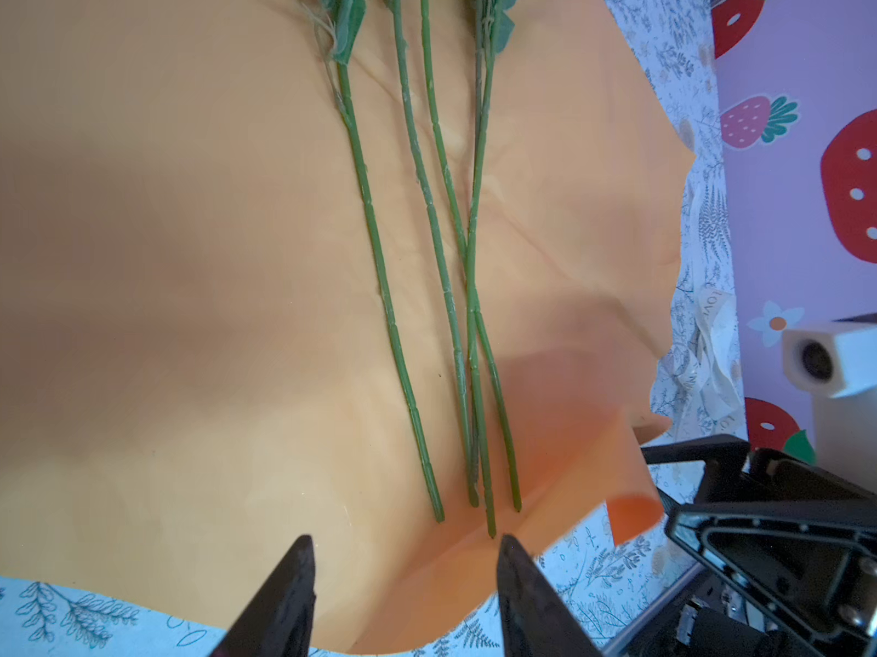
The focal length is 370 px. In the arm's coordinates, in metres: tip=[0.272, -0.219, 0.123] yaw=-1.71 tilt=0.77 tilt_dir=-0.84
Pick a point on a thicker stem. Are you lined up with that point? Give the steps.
Thicker stem: pixel (341, 67)
Spot straight below the gripper: (289, 469)
Gap right in the picture: about 0.020 m
Gap up in the picture: about 0.207 m
Picture right, in the arm's axes = (cos(yaw), sin(yaw)) = (cos(-1.71), sin(-1.71)) = (-0.139, -0.990)
Picture up, in the arm's axes = (-sin(yaw), cos(yaw)) = (0.990, -0.139)
Move = gap right * picture right + gap up * picture up = 0.020 * (-0.139, -0.990) + 0.207 * (0.990, -0.139) = (0.202, -0.049) m
New position = tip + move = (0.272, -0.219) + (0.202, -0.049) = (0.474, -0.268) m
Length of the move = sqrt(0.202^2 + (-0.049)^2) = 0.208 m
Lined up (within 0.02 m)? 0.208 >= 0.02, so no
